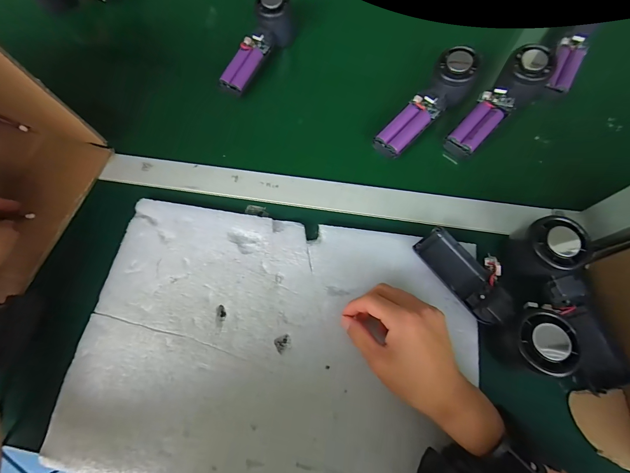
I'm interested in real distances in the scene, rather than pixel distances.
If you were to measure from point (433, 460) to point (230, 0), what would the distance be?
0.69 m

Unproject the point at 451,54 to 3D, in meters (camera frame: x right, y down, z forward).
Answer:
(0.171, -0.228, 0.376)

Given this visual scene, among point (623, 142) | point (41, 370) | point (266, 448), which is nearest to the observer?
point (266, 448)

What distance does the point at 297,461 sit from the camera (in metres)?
0.27

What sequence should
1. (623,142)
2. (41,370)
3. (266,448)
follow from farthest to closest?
(623,142) → (41,370) → (266,448)

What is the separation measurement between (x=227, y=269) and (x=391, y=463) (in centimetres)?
24.6

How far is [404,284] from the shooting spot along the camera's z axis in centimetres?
32.5

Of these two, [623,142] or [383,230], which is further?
[623,142]

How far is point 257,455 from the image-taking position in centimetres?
27.7

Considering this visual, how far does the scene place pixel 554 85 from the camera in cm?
40.2

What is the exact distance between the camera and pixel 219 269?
339mm

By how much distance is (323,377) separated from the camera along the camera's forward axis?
29.9 cm

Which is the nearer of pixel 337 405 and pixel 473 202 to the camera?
pixel 337 405

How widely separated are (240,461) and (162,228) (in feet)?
0.84

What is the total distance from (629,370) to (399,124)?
339mm

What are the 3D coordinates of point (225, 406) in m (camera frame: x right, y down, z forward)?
(-0.086, 0.165, 0.290)

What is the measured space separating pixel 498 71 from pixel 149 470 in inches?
23.15

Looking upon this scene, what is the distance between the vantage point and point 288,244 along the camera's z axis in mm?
345

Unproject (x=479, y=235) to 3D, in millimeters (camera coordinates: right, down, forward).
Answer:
(189, -1, 344)

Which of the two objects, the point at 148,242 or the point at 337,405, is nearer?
the point at 337,405

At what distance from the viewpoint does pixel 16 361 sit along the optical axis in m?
0.32

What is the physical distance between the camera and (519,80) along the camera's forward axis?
1.246ft

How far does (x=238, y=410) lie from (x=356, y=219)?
234 millimetres
